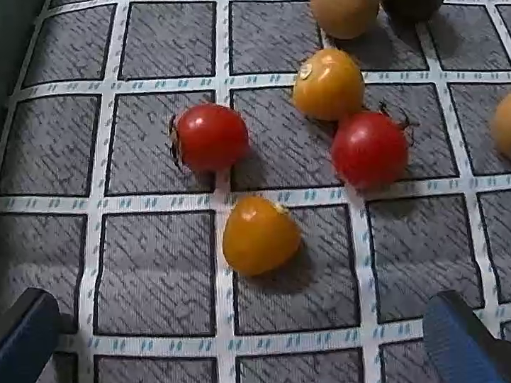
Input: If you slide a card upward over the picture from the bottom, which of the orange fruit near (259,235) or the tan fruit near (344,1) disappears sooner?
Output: The orange fruit
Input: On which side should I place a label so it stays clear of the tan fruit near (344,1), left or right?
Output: Left
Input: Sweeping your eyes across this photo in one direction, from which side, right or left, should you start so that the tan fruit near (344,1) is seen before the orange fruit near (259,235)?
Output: Right
